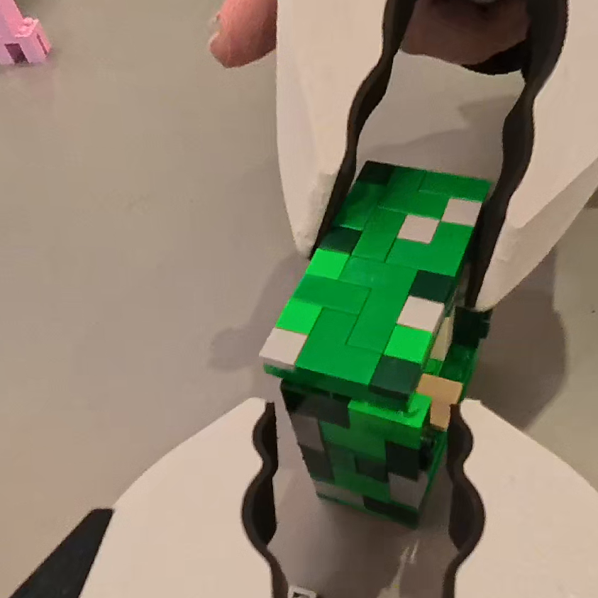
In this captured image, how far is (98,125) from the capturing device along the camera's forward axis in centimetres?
31.8

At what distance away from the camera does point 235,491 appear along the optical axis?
9.3 cm

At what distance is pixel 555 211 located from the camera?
0.130m

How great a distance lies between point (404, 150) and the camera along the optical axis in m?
0.272

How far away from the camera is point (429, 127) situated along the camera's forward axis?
281mm

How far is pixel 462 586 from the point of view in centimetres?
6.9

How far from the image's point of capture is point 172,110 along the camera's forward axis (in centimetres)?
31.9

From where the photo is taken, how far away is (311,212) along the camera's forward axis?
5.48 inches

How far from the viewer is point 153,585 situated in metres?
0.074
